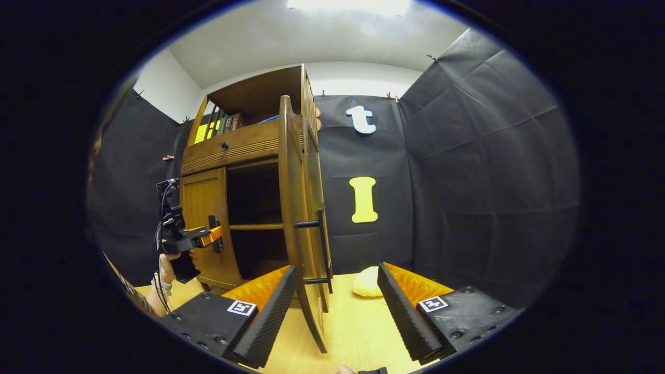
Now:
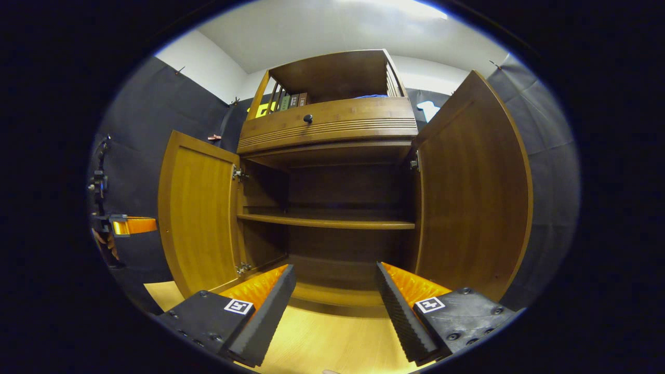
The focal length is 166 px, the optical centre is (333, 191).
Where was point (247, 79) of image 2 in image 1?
[199, 95]
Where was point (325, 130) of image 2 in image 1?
[236, 153]
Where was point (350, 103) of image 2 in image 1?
[255, 127]
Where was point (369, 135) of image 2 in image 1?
[267, 155]
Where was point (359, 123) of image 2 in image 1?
[260, 145]
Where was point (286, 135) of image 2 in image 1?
[211, 159]
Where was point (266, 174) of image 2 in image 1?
hidden
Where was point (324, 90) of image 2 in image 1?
[256, 108]
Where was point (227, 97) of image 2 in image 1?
[179, 116]
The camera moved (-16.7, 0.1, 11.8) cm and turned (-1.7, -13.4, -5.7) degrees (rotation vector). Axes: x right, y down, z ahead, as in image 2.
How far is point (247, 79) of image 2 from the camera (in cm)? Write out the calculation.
Same point in image 1: (199, 95)
Lens distortion: too large to triangulate
Depth by eye ≈ 121.2 cm
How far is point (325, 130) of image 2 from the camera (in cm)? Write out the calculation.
Same point in image 1: (236, 153)
Lens distortion: too large to triangulate
Depth by eye ≈ 40.9 cm
